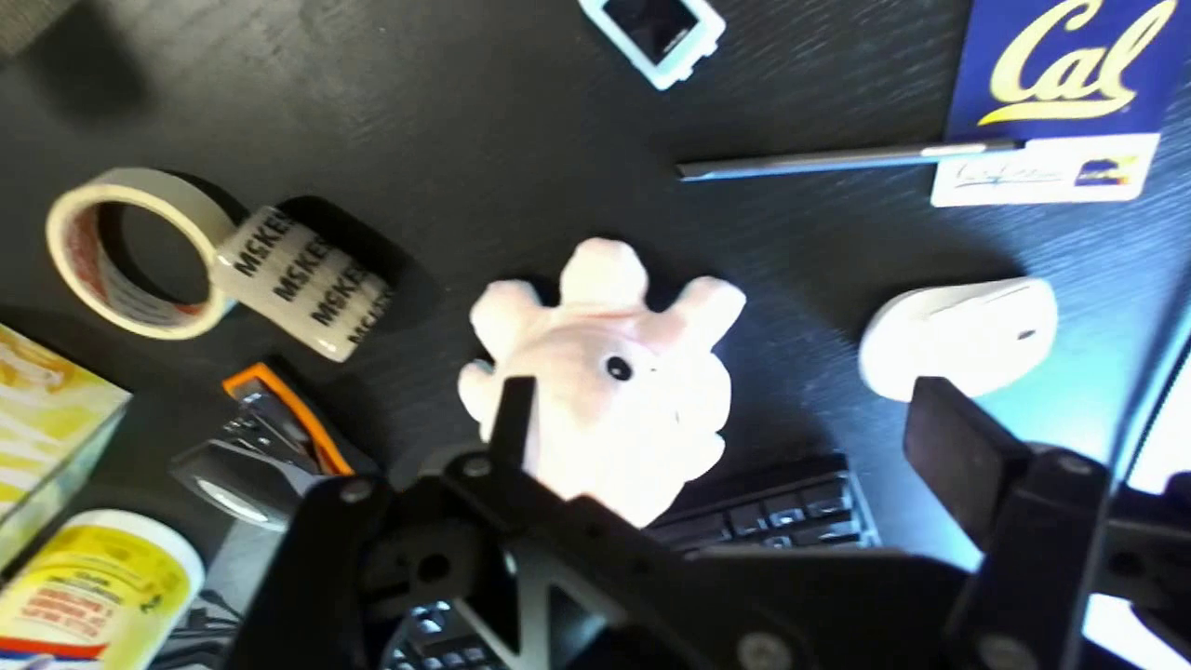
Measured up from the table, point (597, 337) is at 54 millimetres.
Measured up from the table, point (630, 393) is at 83 millimetres.
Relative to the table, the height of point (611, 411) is 94 millimetres.
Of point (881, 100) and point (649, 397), point (649, 397) is higher.
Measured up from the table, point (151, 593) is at 45 millimetres.
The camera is 329 millimetres above the table.
